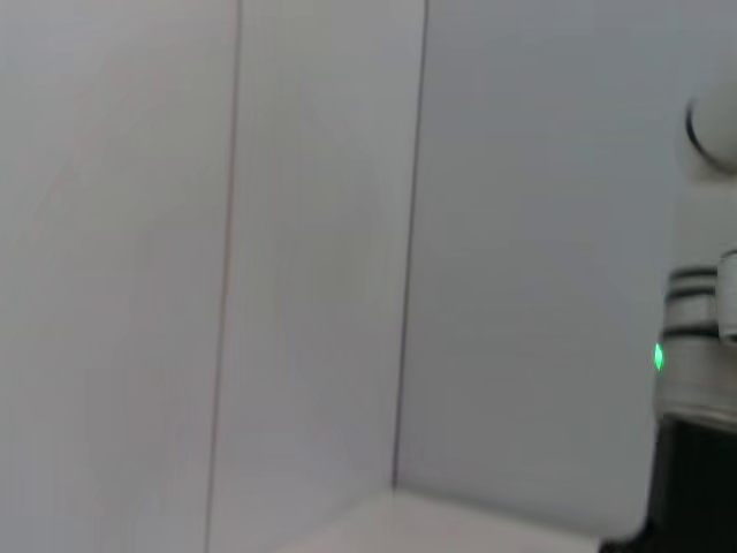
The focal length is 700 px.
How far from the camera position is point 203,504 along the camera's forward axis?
1.999 ft

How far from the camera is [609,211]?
2.878 ft

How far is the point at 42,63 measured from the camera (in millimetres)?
434

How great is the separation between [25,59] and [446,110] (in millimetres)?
623

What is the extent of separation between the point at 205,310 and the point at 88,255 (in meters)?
0.13

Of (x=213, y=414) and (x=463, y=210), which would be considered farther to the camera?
(x=463, y=210)

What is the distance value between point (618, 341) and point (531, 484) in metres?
0.21

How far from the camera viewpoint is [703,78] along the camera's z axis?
0.84 metres

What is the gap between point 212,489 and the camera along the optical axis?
61.8 centimetres

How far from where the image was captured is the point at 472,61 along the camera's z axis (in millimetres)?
939

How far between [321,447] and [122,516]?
0.962 ft

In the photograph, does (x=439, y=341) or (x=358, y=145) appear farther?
(x=439, y=341)

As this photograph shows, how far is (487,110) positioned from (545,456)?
0.46m

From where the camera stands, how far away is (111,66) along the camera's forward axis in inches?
18.96

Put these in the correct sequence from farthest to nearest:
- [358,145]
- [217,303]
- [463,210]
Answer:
[463,210] > [358,145] > [217,303]

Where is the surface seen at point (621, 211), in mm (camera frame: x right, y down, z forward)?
(322, -85, 873)

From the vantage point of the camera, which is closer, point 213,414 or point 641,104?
point 213,414

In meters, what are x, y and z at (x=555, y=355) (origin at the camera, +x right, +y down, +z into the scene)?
(0.248, 0.096, 0.895)

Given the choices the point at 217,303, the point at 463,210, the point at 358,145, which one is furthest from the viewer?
the point at 463,210

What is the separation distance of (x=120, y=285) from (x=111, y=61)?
154mm

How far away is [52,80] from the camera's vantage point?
44.2cm

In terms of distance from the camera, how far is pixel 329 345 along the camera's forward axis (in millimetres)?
789

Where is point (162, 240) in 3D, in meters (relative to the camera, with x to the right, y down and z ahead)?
(-0.152, -0.030, 0.541)
